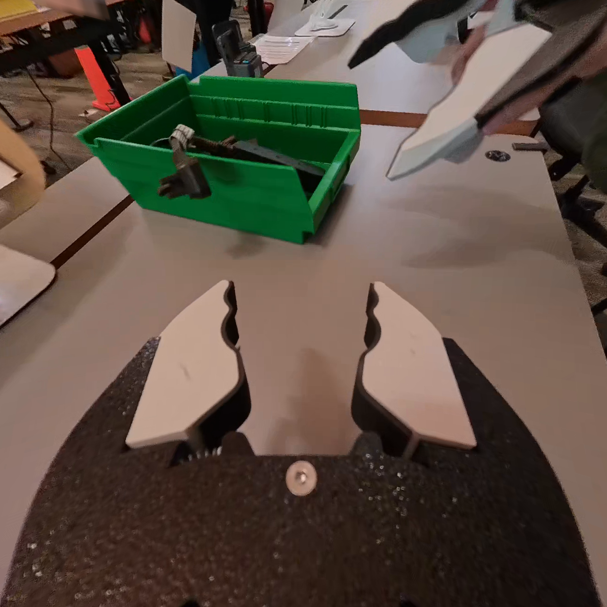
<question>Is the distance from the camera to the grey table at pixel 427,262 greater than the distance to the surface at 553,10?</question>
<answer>yes</answer>
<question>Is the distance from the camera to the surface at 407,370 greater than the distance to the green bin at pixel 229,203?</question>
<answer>no</answer>
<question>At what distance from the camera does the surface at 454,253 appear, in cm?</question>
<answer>around 29.4 centimeters</answer>
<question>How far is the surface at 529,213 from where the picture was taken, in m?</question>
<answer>around 0.322 meters</answer>
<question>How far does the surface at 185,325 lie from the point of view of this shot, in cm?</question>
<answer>around 9.4 centimeters</answer>
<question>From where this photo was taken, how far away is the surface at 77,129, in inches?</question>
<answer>around 90.5 inches</answer>
